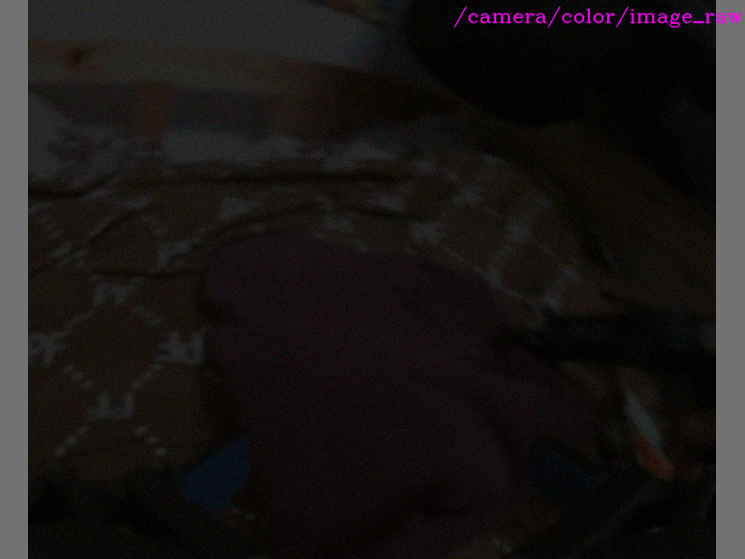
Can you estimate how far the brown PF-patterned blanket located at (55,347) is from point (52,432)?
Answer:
2.6 inches
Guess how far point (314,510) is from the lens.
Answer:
7.3 inches
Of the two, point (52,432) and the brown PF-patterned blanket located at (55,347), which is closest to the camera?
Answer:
Point (52,432)
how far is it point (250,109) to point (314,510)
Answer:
20.6 inches
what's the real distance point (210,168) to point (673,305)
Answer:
22.7 inches
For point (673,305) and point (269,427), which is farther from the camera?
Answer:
Point (673,305)
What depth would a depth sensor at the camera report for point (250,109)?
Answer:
22.0 inches
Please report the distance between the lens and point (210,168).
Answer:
16.2 inches
